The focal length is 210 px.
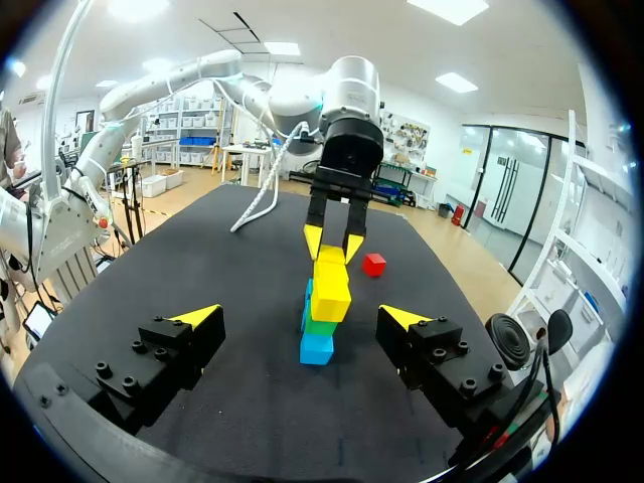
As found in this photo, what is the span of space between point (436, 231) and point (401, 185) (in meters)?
1.35

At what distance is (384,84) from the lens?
135.42 inches

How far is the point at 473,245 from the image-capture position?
287.8 centimetres

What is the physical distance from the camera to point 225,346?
0.20 metres

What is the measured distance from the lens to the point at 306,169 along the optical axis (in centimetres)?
409.2

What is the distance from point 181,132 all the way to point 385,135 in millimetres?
4633

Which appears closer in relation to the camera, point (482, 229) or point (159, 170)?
point (482, 229)

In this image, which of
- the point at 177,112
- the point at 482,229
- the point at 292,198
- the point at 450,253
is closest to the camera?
the point at 292,198

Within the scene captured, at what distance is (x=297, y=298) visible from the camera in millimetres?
294

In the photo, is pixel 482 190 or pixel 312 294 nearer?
pixel 312 294

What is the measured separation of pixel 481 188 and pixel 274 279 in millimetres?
4717

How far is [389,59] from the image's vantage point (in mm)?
2556

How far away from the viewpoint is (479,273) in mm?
2035

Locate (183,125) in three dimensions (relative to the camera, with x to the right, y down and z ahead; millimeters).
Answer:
(-2885, -2523, 3818)

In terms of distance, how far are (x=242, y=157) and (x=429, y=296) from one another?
4.25m

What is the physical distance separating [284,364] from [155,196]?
3.18 meters

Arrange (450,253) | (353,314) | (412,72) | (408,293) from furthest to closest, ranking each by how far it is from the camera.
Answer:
(412,72), (450,253), (408,293), (353,314)

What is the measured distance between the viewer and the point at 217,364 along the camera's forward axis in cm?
17.5

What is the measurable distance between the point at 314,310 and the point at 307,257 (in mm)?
215

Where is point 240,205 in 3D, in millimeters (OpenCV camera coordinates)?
(-186, -79, 563)

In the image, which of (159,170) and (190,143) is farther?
(190,143)

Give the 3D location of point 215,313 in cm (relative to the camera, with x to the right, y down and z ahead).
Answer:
(-4.7, 4.0, 9.6)

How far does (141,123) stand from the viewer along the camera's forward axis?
112.60 inches
